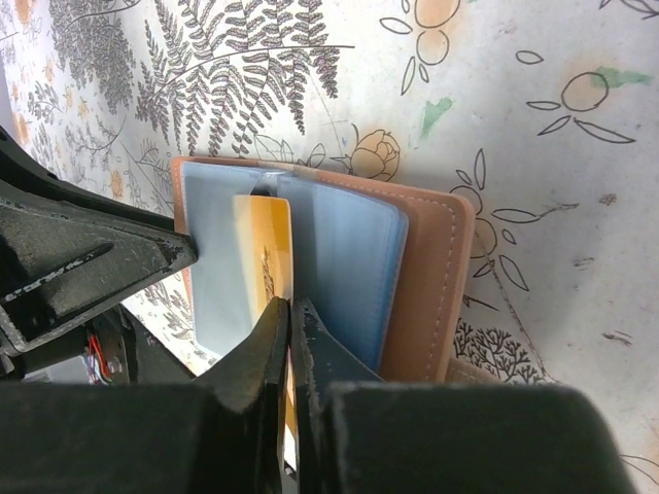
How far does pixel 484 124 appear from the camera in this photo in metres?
0.114

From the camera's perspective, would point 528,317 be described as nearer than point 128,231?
Yes

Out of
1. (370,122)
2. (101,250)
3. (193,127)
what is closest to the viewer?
(370,122)

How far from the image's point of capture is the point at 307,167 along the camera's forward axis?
0.525 feet

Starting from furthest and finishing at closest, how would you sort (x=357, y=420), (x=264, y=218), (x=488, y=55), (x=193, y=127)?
(x=193, y=127) → (x=264, y=218) → (x=488, y=55) → (x=357, y=420)

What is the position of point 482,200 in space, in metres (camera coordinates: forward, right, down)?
(0.119, 0.039, -0.012)

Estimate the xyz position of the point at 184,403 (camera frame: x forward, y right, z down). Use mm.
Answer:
(32, -11, 12)

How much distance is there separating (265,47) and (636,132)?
0.120 m

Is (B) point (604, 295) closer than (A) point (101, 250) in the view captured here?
Yes

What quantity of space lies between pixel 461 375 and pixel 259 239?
82 millimetres

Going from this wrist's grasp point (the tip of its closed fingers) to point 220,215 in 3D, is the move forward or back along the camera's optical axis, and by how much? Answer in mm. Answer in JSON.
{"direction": "forward", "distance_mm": 37}

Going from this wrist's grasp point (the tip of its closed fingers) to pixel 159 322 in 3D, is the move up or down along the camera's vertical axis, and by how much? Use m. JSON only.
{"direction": "down", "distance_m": 0.031}

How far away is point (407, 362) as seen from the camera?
133mm

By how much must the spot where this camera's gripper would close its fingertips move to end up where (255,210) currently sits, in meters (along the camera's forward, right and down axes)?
(0.015, -0.014, -0.033)

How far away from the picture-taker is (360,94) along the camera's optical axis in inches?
5.42

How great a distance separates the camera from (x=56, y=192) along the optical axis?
7.93 inches

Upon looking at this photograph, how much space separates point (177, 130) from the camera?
0.719ft

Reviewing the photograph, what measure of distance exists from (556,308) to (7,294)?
197 mm

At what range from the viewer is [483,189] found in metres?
0.118

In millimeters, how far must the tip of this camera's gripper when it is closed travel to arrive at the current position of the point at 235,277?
47

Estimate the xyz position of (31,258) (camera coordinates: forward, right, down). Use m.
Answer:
(0.181, -0.129, 0.005)

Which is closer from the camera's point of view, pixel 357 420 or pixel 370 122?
pixel 357 420

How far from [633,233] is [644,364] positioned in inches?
1.16

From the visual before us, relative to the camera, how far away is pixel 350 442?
0.102ft

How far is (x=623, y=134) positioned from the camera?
95 millimetres

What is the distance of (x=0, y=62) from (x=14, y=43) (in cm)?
17.7

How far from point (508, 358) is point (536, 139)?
0.058 m
